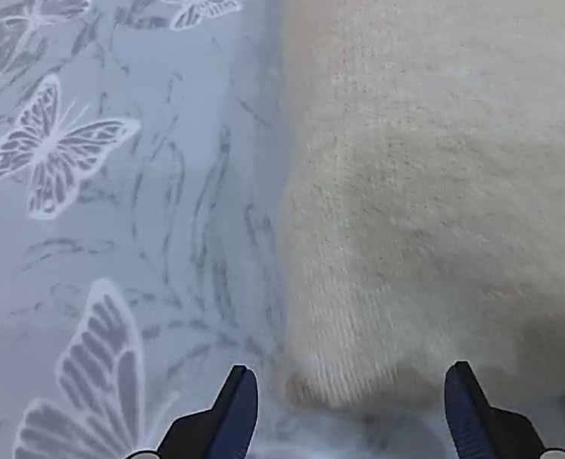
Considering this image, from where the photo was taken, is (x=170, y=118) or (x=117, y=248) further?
(x=170, y=118)

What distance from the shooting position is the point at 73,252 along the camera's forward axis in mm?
230

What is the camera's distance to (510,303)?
125 mm

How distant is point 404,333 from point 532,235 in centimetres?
4.8

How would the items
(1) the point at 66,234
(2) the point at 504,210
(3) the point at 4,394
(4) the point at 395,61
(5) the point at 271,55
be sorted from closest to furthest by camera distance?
(2) the point at 504,210
(4) the point at 395,61
(3) the point at 4,394
(1) the point at 66,234
(5) the point at 271,55

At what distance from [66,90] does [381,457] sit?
294 mm

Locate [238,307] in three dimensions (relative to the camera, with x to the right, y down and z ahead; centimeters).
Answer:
(-1.9, 3.3, 20.1)

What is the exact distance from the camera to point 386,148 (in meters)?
0.14

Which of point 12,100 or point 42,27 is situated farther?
point 42,27

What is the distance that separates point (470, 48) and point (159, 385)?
0.605 feet

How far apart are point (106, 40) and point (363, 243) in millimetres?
274

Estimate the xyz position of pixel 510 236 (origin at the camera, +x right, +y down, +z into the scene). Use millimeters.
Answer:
(66, 2, 124)

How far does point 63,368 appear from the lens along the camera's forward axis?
0.665 ft

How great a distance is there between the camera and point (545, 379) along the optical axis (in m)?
0.13

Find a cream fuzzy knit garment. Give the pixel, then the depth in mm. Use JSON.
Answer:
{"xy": [510, 183], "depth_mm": 126}

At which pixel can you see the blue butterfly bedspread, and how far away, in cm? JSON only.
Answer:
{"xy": [62, 154], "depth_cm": 26.3}

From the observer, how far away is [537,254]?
122mm

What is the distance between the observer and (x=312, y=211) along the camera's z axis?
14.2cm

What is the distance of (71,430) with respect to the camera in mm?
188
